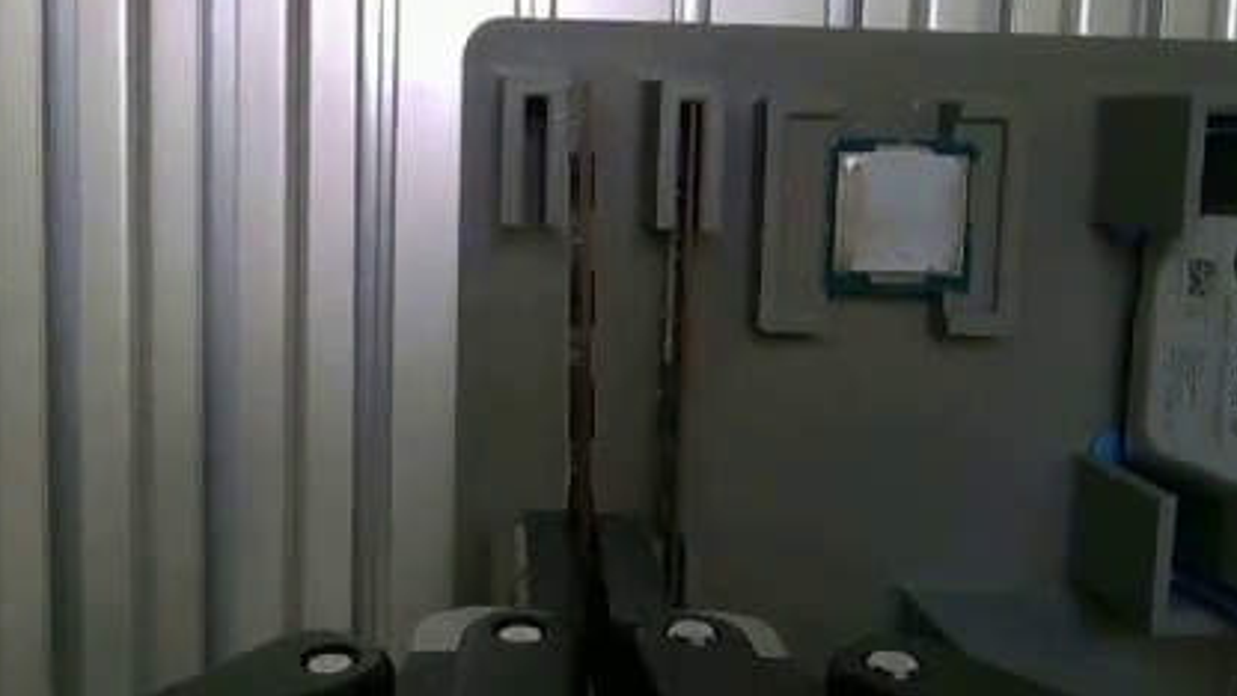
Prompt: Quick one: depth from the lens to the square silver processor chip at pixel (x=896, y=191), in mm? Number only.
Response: 280

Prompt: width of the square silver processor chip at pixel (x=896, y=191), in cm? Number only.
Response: 3.2

